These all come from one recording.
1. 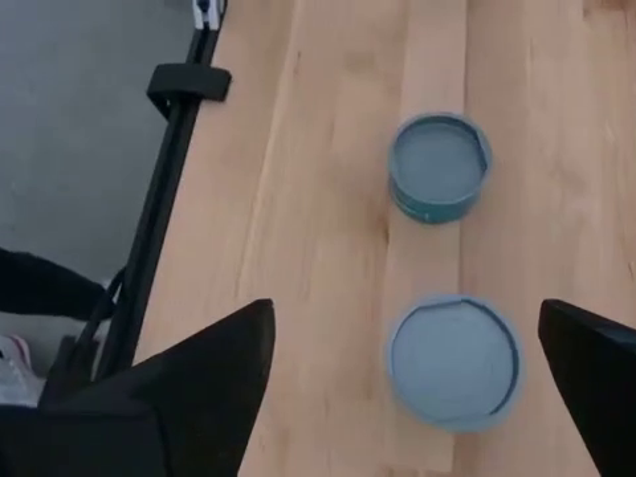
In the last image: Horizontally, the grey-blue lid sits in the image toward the right.
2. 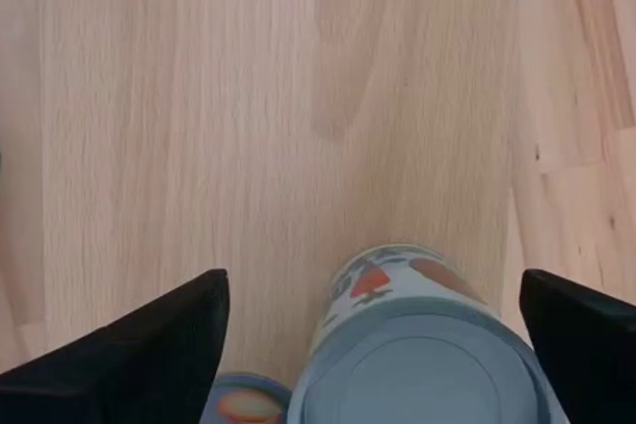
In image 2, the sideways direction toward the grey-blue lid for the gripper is right.
